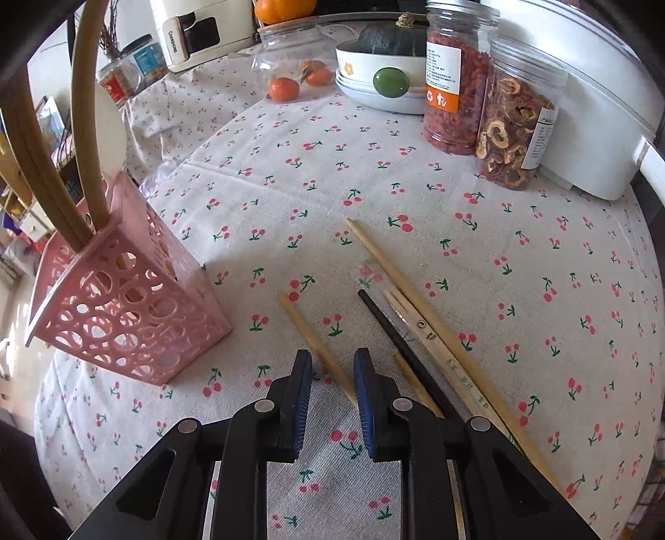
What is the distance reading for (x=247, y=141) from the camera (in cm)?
23.7

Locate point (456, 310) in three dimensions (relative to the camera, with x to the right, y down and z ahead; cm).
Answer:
(6.7, 1.0, 12.9)

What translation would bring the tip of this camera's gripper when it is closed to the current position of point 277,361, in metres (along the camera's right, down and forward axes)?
(-0.032, 0.000, 0.002)

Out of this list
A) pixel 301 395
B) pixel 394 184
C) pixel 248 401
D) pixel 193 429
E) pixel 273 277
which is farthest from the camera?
pixel 394 184

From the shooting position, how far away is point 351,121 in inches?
8.94

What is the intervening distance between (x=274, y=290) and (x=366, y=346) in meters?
0.064

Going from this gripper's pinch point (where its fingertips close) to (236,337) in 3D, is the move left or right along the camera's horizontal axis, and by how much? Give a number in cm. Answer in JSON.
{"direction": "left", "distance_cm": 5.9}

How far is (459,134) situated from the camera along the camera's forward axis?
0.169m

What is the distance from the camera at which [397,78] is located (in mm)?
151

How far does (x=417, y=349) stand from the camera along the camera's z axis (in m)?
0.123

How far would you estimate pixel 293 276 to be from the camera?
0.153 m

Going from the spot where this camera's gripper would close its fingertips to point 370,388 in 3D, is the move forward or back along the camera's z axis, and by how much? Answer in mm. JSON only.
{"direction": "back", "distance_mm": 41}

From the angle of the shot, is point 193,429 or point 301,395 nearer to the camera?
point 193,429

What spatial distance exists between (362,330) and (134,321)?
113 mm

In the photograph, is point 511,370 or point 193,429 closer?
point 193,429

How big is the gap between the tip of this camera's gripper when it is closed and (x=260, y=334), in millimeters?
46

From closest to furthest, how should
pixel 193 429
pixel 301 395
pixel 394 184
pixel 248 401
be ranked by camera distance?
pixel 193 429 < pixel 301 395 < pixel 248 401 < pixel 394 184

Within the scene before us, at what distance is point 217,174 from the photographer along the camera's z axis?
0.217m

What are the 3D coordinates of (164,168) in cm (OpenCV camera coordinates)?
(-39.4, -28.8, 44.6)

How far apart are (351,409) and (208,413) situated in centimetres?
8.1

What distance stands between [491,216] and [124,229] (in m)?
0.207

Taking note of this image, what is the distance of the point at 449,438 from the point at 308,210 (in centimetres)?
16.1

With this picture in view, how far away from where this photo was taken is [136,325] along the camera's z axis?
91 mm

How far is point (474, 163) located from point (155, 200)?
329mm

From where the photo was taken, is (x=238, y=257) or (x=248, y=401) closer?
(x=248, y=401)

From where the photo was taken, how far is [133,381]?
13.5 cm

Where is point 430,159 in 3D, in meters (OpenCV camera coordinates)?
(0.082, -0.114, 0.186)
